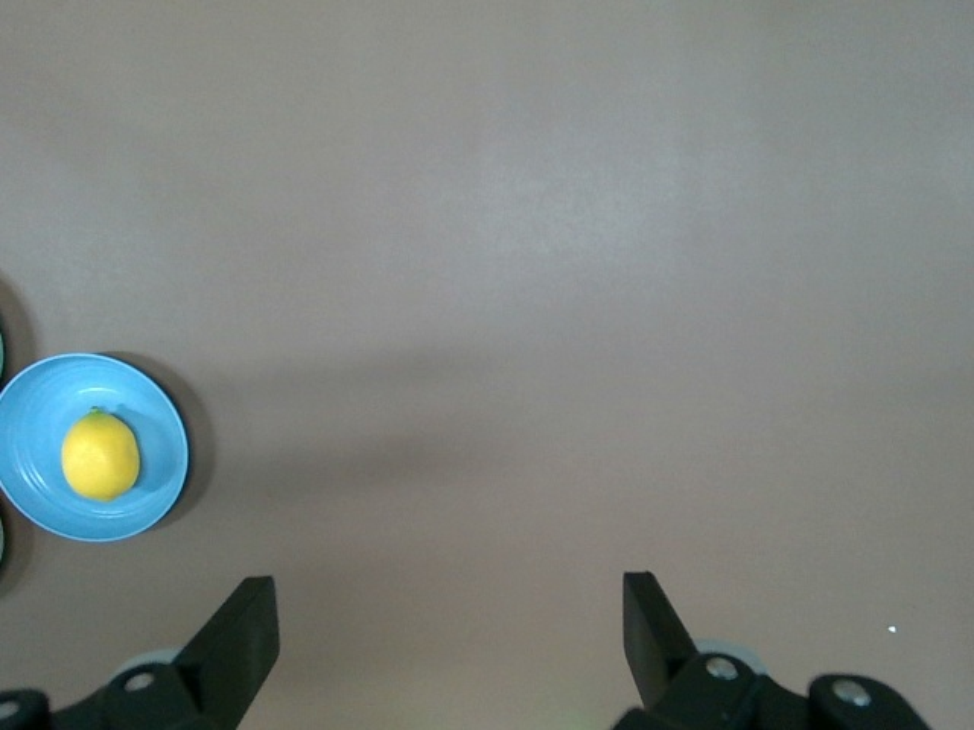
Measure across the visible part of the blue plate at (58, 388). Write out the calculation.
Physical size ≈ 19.3 cm
Edge pixels: (94, 355), (94, 540)
Apparent size = 540 - 355 = 185 px
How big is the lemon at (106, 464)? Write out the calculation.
Physical size ≈ 7.6 cm
Edge pixels: (71, 429), (129, 487)
Apparent size = √((129 - 71)² + (487 - 429)²) = 82 px
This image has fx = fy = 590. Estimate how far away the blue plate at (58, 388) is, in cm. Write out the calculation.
Depth = focal length × physical size / apparent size = 590 × 19.3 / 185 = 61.6 cm
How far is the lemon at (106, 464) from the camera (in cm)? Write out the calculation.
Depth = focal length × physical size / apparent size = 590 × 7.6 / 82 = 54.7 cm
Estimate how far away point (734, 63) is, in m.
0.572
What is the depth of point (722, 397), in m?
0.620
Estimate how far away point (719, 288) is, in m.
0.603
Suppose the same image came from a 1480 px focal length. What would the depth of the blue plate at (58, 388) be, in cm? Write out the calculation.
Depth = focal length × physical size / apparent size = 1480 × 19.3 / 185 = 154.4 cm
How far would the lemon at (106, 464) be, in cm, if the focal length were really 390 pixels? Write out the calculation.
Depth = focal length × physical size / apparent size = 390 × 7.6 / 82 = 36.1 cm
